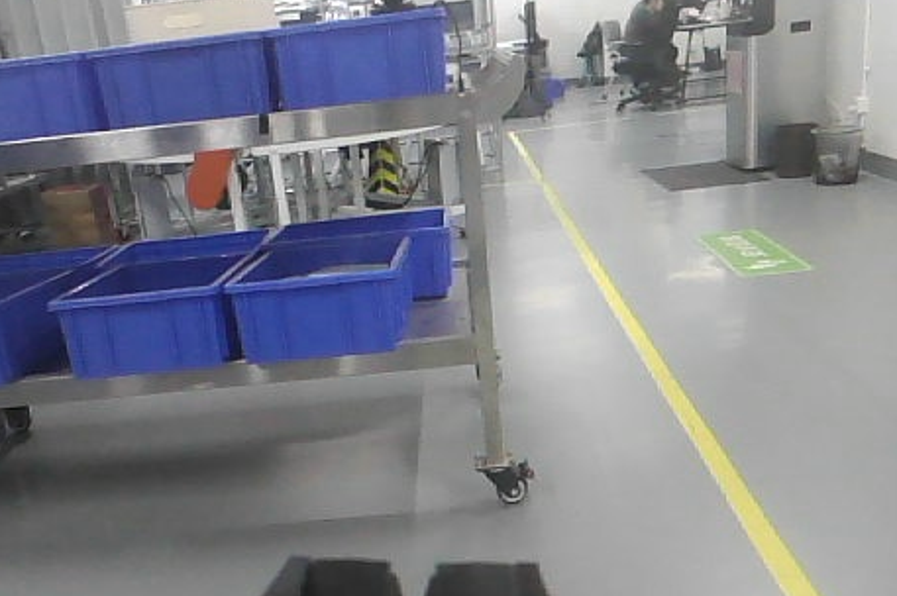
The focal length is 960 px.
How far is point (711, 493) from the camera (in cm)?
203.7
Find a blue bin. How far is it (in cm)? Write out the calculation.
Position in the image: (387, 55)
Opposite edges: (274, 68), (444, 50)
Size in pixels = √((444 - 274)² + (68 - 50)²) = 171 px
True size ≈ 33.1 cm
Distance from the camera = focal length × true size / size in pixels = 960 × 33.1 / 171 = 185.8 cm
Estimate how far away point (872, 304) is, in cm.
301.5
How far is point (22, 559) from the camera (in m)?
2.147
